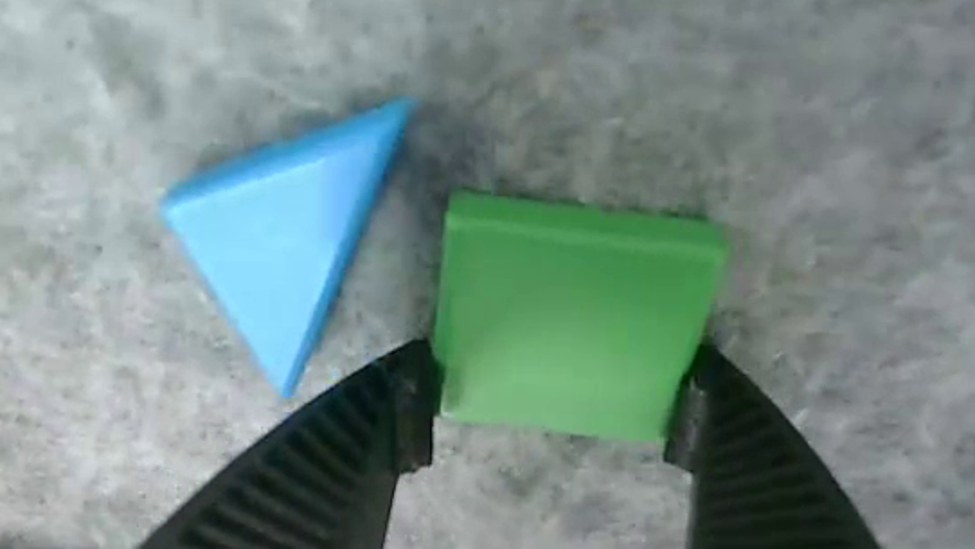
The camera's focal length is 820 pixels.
Give your best guess for how wide the green square is. No need to be exact.
=> 3 centimeters.
Checking: how far is the blue triangle from my camera right now? No need to be exact.
=> 10 centimeters.
camera to the green square distance pls
No need to be exact.
=> 10 centimeters.
